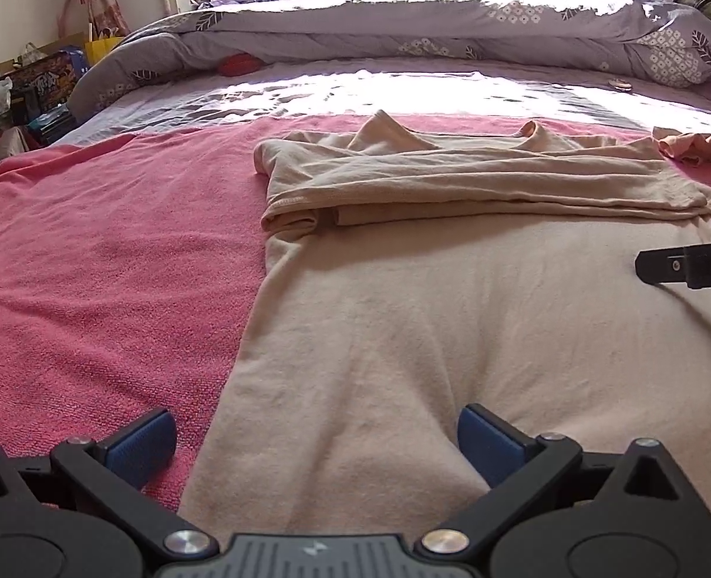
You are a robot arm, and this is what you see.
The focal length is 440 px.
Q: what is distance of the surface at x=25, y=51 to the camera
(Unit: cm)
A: 156.2cm
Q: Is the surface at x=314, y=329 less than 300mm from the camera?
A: yep
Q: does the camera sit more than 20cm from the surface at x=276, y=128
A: yep
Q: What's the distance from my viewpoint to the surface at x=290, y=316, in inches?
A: 7.6in
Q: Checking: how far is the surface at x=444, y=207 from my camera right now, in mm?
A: 271mm
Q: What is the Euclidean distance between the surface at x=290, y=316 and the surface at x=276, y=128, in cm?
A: 37.6cm
